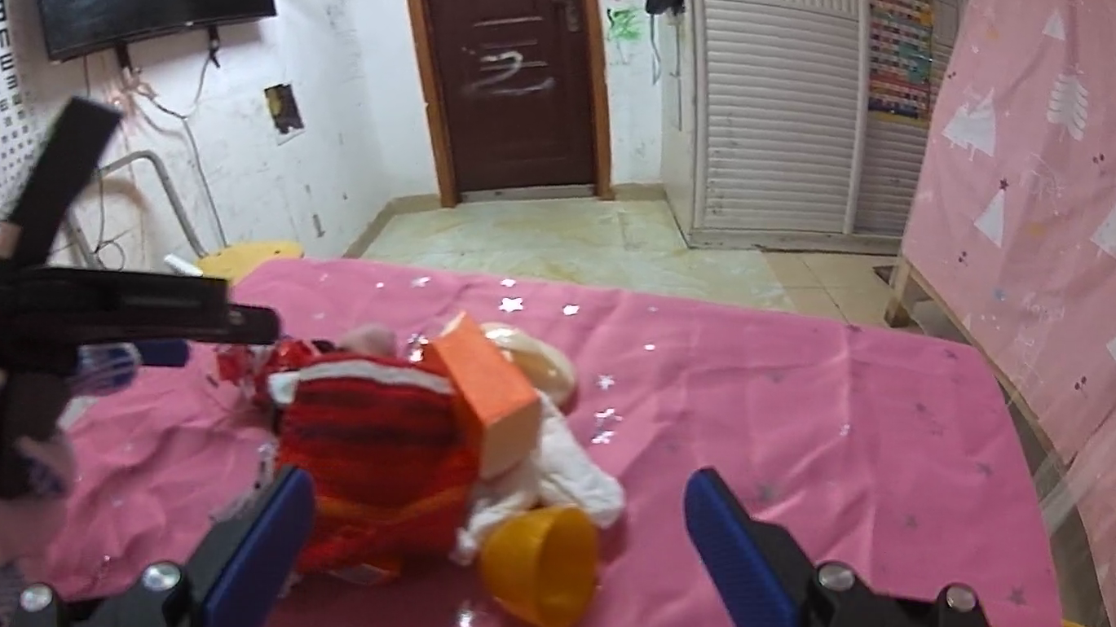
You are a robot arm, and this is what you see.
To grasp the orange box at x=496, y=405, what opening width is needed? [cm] About 2.9 cm.
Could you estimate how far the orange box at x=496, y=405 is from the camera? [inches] About 7.1 in.
